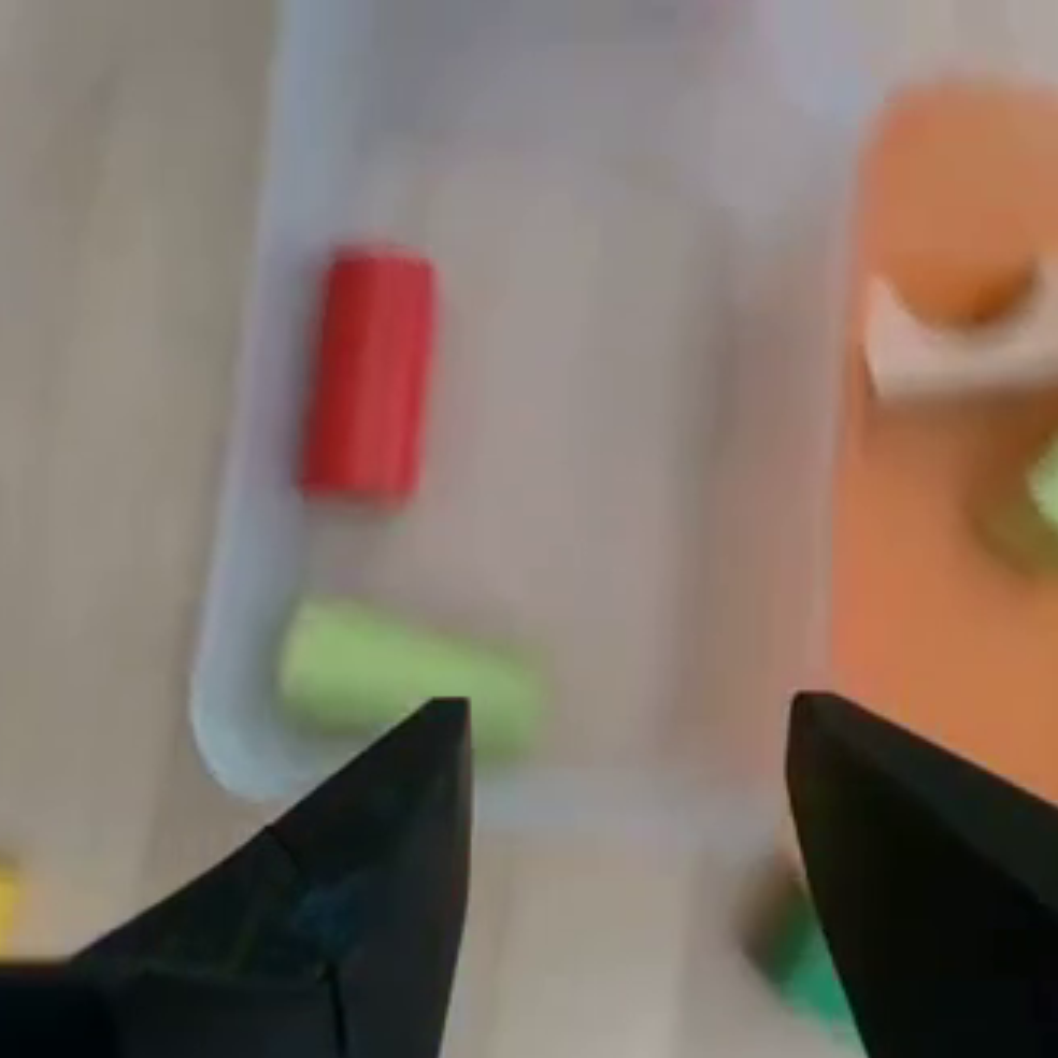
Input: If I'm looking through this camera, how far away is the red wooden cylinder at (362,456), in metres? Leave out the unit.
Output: 0.251
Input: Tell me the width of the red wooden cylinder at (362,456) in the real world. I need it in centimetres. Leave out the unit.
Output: 2.9
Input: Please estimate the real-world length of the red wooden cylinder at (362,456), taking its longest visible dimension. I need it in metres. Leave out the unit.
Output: 0.063
